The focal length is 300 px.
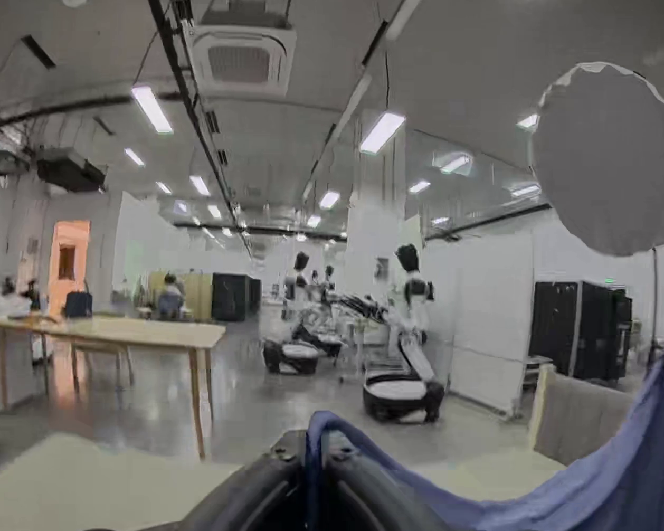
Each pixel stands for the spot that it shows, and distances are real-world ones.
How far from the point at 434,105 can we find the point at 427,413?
5.907 m

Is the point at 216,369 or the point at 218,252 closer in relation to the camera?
the point at 216,369

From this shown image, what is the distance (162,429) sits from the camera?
173.9cm

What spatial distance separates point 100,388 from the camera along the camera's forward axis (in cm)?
221.0

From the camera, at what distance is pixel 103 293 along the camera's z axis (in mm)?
5272

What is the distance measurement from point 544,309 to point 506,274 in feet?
5.762

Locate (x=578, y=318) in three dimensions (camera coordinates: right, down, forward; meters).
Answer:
(3.256, 0.569, 3.063)

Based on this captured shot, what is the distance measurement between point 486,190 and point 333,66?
6.144m

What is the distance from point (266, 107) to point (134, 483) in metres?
7.135

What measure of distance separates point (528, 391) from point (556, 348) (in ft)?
2.401

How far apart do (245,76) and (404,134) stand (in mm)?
4577

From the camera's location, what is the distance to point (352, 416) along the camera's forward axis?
243.2 cm

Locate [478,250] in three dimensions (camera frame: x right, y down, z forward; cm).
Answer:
(159.4, -19.4, 303.2)

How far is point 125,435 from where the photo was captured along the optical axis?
151.3 centimetres

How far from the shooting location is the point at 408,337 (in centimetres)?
249.5

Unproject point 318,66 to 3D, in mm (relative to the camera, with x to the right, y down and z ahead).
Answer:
(-188, -3679, 4805)

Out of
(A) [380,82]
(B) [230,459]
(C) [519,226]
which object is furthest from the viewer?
(C) [519,226]

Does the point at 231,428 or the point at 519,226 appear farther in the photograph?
the point at 519,226

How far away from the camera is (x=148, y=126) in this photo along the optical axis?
6344 millimetres

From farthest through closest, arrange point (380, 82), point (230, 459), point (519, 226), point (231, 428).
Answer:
point (519, 226) > point (380, 82) > point (231, 428) > point (230, 459)

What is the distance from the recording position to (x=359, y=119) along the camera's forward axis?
253.02 inches

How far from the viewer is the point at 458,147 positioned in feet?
23.261
